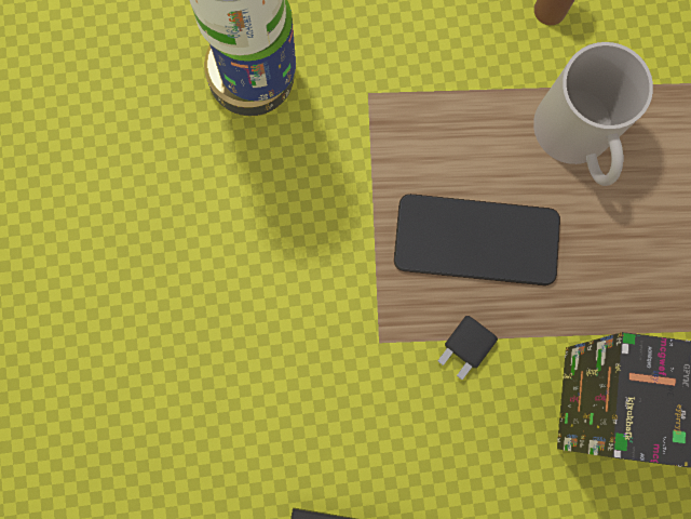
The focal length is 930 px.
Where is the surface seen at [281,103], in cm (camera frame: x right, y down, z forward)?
(-6.3, -15.2, 90.5)

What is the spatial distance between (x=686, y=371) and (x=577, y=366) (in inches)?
5.26

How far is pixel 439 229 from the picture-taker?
886 millimetres

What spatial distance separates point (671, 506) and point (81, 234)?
607 millimetres

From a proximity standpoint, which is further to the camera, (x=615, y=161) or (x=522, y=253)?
(x=522, y=253)

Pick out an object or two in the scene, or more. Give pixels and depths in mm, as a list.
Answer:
- phone (477,239): 885 mm
- plug (469,344): 860 mm
- mug (600,98): 911 mm
- box (631,398): 701 mm

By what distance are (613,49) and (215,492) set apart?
1.746ft

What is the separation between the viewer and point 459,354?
2.819 ft

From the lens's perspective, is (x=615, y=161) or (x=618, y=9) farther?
(x=618, y=9)

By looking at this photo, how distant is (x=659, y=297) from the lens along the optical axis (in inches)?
34.96

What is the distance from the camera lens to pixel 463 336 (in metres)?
0.861

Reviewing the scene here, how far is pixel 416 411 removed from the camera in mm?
866

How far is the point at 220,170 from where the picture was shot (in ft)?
2.951

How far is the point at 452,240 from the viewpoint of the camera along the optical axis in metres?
0.884

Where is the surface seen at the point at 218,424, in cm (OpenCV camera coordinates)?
(-11.7, 15.2, 86.0)

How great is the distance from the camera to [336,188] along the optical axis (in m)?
0.899

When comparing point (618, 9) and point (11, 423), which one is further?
point (618, 9)

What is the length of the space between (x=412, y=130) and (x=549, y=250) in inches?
6.90
